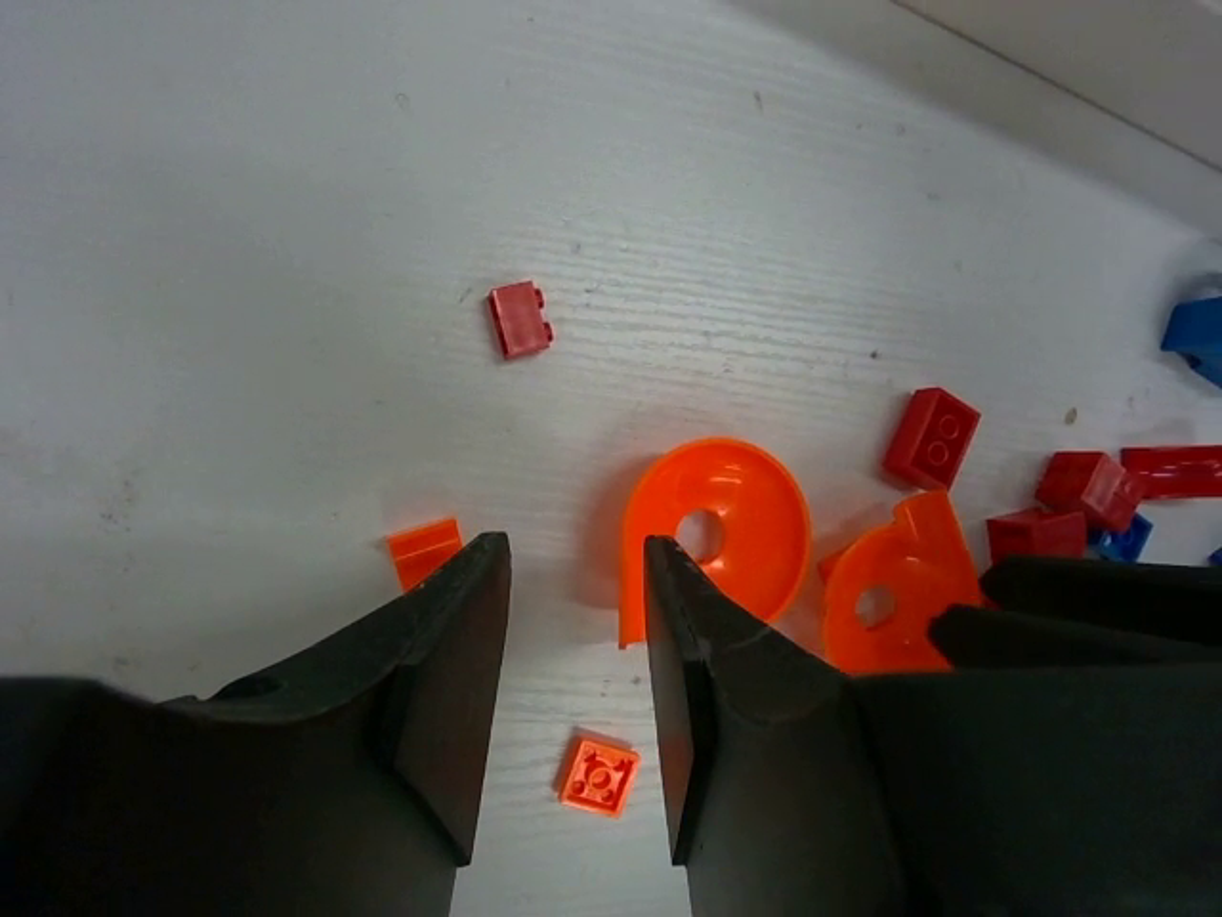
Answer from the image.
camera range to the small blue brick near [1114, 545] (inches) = 9
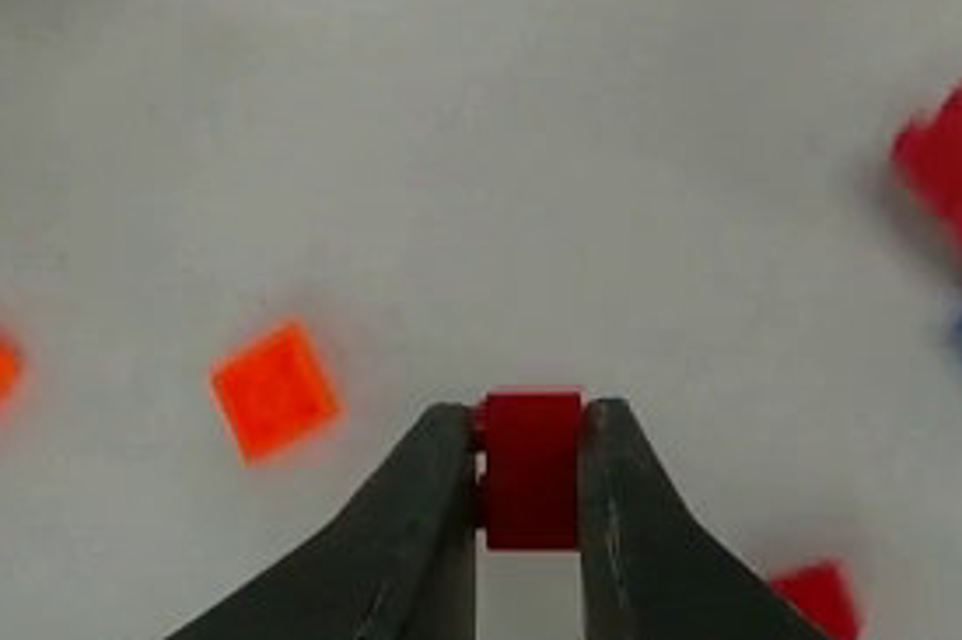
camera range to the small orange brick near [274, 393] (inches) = 9
